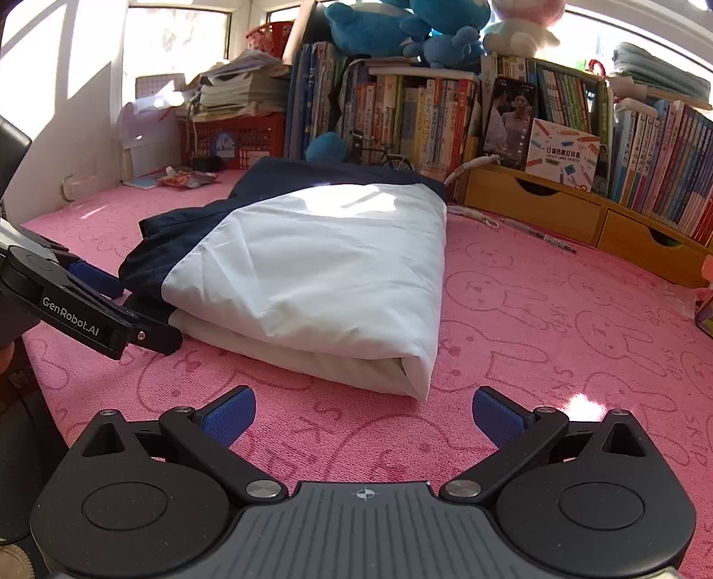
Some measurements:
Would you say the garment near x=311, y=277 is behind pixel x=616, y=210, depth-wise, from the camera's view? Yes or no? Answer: No.
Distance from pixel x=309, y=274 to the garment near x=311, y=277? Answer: About 0.004 metres apart.
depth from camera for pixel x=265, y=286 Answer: 0.206 metres, roughly.
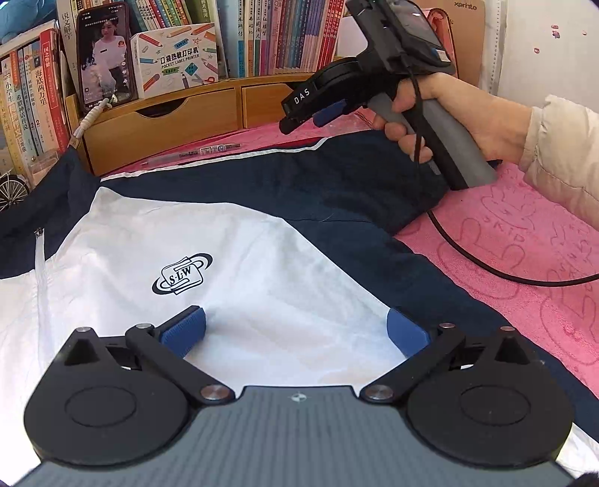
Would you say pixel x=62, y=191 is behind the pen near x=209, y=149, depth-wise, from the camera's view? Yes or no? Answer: No.
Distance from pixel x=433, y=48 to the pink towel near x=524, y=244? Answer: About 0.203 metres apart.
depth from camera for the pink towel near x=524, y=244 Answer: 0.213 metres, roughly.
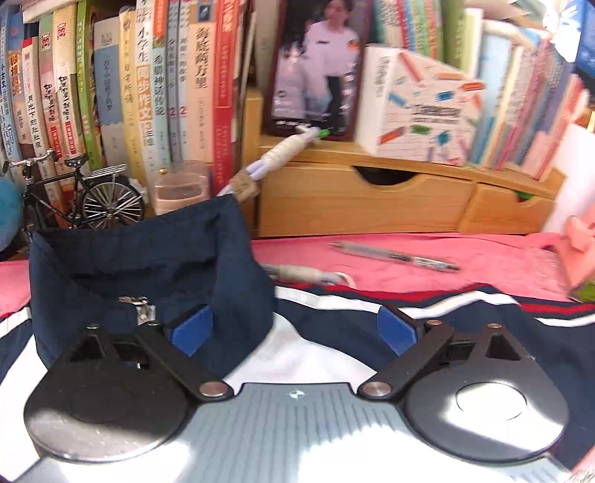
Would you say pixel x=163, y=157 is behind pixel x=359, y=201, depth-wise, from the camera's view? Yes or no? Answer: No.
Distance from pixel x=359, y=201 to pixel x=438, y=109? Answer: About 0.136 metres apart.
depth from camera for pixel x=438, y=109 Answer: 0.243 metres, roughly.
